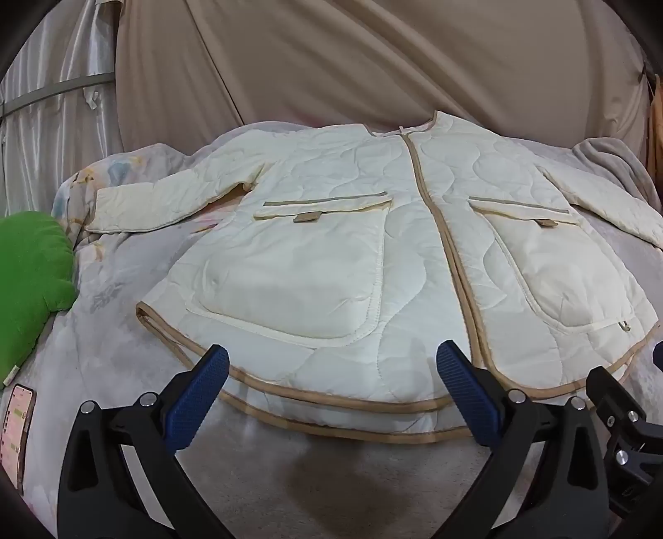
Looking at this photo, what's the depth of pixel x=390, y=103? 50.0 cm
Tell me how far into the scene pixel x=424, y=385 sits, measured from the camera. 12.8 cm
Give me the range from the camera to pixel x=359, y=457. 11.6 cm
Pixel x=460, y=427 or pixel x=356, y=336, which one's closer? pixel x=460, y=427
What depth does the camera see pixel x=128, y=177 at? 44.6 cm
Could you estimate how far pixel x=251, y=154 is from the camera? 42.6 cm
